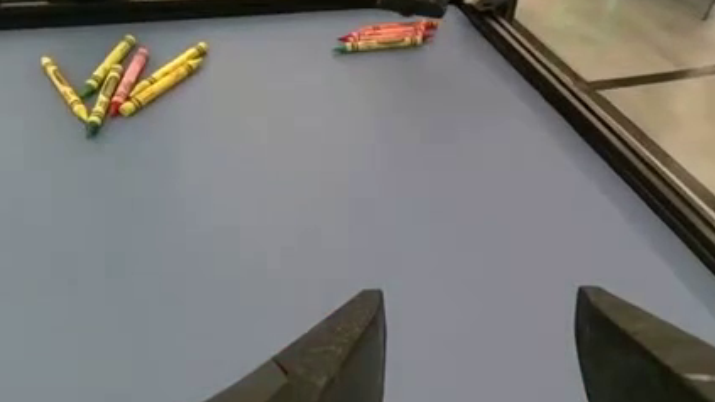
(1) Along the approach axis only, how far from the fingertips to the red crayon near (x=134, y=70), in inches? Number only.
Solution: 14.2
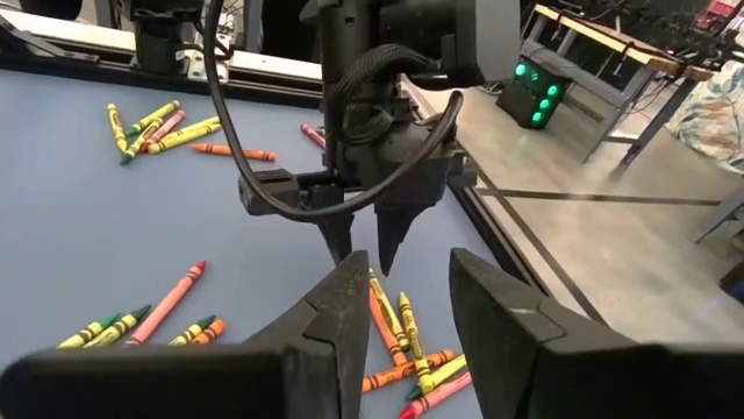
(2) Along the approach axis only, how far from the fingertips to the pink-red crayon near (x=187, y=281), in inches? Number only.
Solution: 5.8
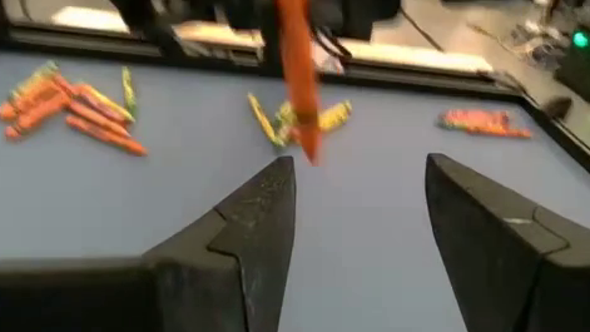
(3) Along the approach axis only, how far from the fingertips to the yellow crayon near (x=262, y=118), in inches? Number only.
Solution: 12.9
